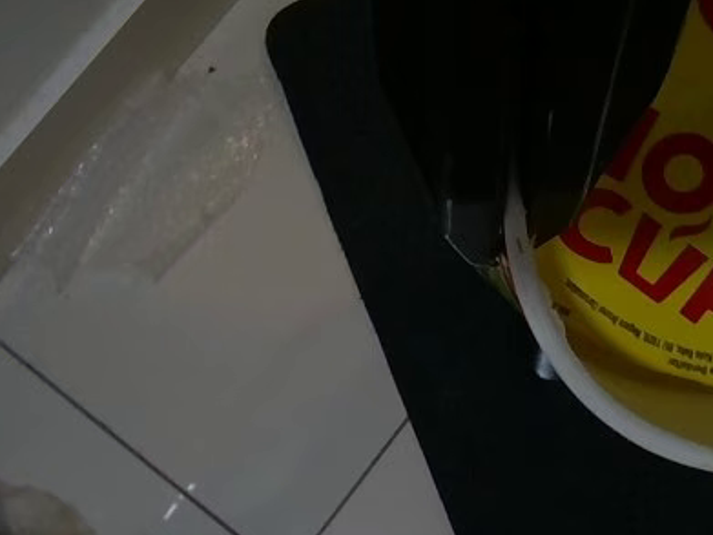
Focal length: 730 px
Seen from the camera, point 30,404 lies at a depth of 64.9 centimetres.
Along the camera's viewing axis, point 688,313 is 11.1 centimetres out.
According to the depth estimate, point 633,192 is 11.2 centimetres from the camera.
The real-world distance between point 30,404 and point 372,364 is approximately 30.1 centimetres.
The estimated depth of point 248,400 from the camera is 62.8 centimetres.
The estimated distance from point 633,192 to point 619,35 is 5.1 centimetres.
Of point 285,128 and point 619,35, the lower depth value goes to point 619,35.
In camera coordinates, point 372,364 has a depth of 63.0 centimetres.
